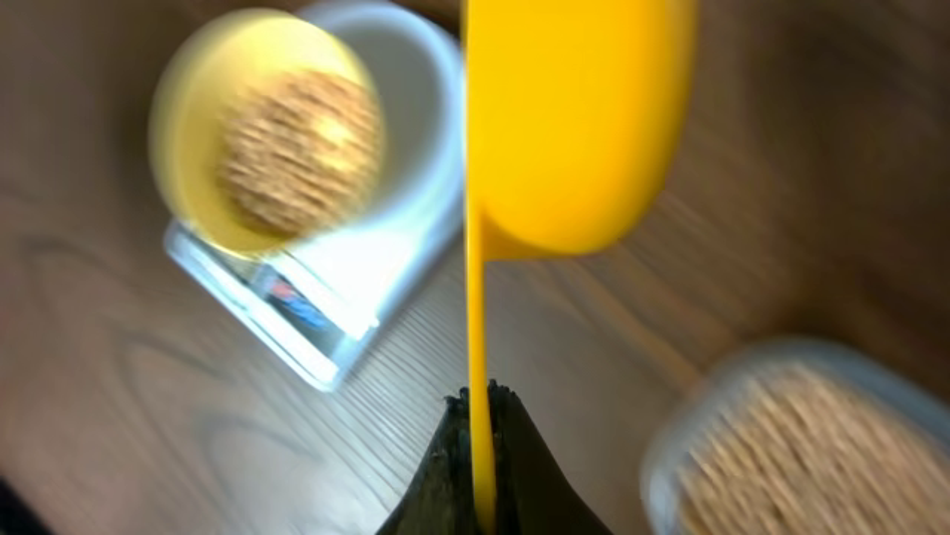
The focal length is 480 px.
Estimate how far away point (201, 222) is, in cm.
24.1
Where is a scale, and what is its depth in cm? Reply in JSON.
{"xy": [315, 296], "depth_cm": 29.9}
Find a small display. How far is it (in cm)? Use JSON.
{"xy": [315, 326], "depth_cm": 30.1}
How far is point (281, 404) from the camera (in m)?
0.328
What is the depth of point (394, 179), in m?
0.264
